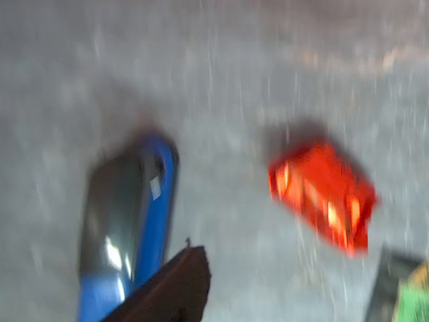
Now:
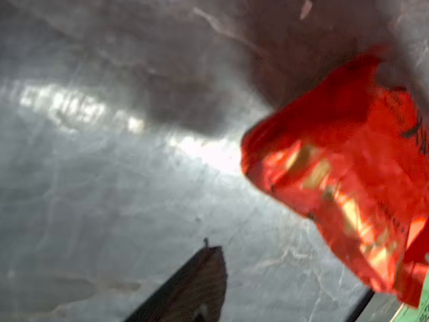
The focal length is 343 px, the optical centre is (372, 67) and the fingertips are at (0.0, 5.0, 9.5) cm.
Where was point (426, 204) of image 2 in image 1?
[354, 193]
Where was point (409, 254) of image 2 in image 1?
[355, 221]
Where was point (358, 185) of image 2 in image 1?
[314, 178]
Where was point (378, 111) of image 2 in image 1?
[317, 150]
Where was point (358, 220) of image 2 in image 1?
[318, 197]
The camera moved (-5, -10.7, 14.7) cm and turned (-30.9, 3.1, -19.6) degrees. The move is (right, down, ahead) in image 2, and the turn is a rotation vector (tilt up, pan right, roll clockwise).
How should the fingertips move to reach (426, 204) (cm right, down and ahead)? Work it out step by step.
Match in image 1: (354, 193)
Lens distortion: small
Without the rotation = (354, 193) rotated by (30.9, -3.1, 19.6) degrees = (328, -10)
Disparity in y = -10 - 204 = -214 px
Pixels from centre = -10 - 67 = -77 px
Depth = (focal length * move down - pixels from centre * move ahead) / disparity = (343 * (-10.7) - (-77) * 14.7) / (-214) = (-3670.1 - (-1131.9)) / (-214) = -2538.2 / (-214) = 11.9 cm
Right of the camera: about 1.9 cm
Down from the camera: about 4.4 cm
From the fingertips = (right, down, depth) - fingertips = (1.9, 4.4, 11.9) - (0.0, 5.0, 9.5) = (1.9, -0.6, 2.4) cm
Between the fingers? no
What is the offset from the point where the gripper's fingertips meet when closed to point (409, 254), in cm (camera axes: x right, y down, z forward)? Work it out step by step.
Match in image 1: (355, 221)
Lens distortion: small
Without the rotation = (355, 221) rotated by (30.9, -3.1, 19.6) degrees = (322, 14)
Disparity in y = 14 - 254 = -240 px
Pixels from centre = 14 - 67 = -53 px
Depth = (focal length * move down - pixels from centre * move ahead) / disparity = (343 * (-10.7) - (-53) * 14.7) / (-240) = (-3670.1 - (-779.1)) / (-240) = -2891 / (-240) = 12.0 cm
Right of the camera: about 1.3 cm
Down from the camera: about 6.1 cm
From the fingertips = (right, down, depth) - fingertips = (1.3, 6.1, 12.0) - (0.0, 5.0, 9.5) = (1.3, 1.1, 2.5) cm
Between the fingers? no
